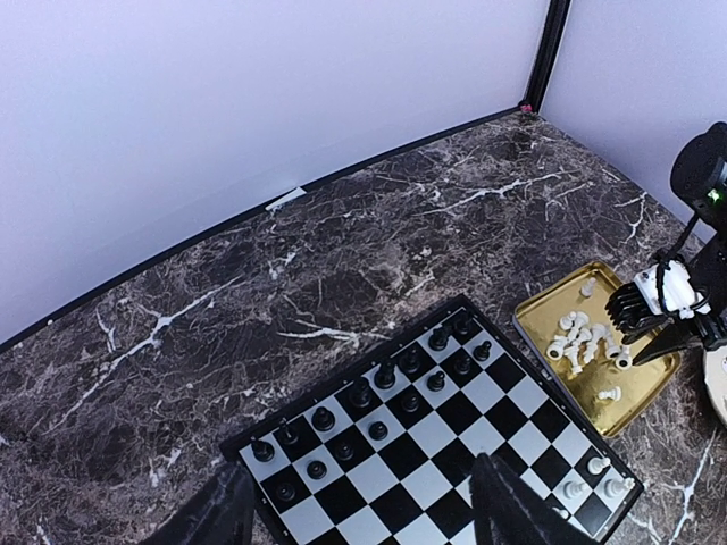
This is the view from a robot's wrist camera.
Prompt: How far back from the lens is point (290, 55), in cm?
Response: About 39.6 cm from the camera.

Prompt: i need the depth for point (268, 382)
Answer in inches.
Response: The camera is 13.9 in from point (268, 382).

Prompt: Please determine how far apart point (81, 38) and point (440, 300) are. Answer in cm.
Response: I'd say 44.7 cm.

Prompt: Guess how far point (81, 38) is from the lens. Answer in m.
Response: Looks like 0.246 m.

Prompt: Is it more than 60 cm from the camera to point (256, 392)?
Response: no

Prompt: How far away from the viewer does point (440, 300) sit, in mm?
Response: Close to 411 mm.

